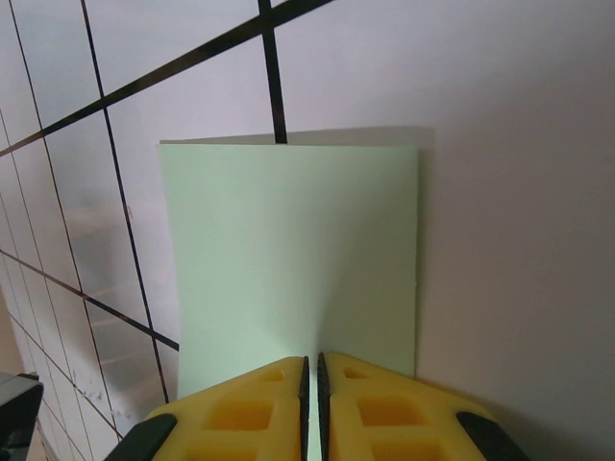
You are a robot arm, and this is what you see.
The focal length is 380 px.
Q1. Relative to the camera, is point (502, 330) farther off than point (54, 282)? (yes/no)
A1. No.

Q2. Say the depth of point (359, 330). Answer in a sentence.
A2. The camera sees point (359, 330) at a depth of 84 millimeters.

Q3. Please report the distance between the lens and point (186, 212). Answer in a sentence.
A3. Looking through the camera, point (186, 212) is about 125 millimeters away.

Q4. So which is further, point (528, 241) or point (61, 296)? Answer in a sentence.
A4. From the camera's viewpoint, the farther of point (528, 241) and point (61, 296) is point (61, 296).

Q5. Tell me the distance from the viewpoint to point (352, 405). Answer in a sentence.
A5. Judging by eye, point (352, 405) is 66 millimeters from the camera.

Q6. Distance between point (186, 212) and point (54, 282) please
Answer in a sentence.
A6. A string stretched from point (186, 212) to point (54, 282) would measure 230 millimeters.

